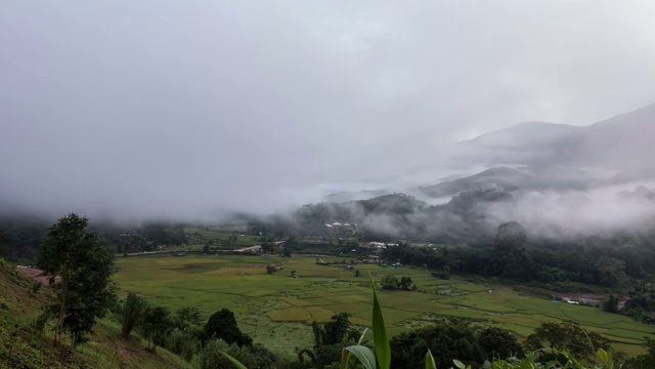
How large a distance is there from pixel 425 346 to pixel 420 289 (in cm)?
3892

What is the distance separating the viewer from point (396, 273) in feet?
232

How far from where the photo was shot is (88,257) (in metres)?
9.44

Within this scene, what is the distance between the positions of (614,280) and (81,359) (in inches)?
3261

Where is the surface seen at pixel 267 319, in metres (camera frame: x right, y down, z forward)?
(-6.08, 13.66, 37.59)

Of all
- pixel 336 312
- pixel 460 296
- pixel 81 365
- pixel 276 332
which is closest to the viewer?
pixel 81 365

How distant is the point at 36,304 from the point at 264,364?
11225 millimetres

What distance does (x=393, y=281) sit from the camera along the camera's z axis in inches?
2285

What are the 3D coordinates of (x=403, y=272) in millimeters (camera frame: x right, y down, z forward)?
(15154, 17392, 73625)

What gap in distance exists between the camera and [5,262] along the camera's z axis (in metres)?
14.4

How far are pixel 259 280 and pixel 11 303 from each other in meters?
48.4

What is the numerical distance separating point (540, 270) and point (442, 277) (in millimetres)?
20306

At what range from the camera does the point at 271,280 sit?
191 feet

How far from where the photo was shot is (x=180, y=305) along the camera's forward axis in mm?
38562

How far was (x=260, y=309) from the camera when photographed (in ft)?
135

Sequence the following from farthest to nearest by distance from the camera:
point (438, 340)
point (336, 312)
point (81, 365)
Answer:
point (336, 312) → point (438, 340) → point (81, 365)

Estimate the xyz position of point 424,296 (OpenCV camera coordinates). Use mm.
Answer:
(13723, 15902, 52562)

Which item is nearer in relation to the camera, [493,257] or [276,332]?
[276,332]

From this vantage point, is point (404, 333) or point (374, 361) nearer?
point (374, 361)

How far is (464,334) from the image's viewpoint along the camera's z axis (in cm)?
2200

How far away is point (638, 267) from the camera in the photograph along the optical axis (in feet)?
247

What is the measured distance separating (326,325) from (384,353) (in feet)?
97.2
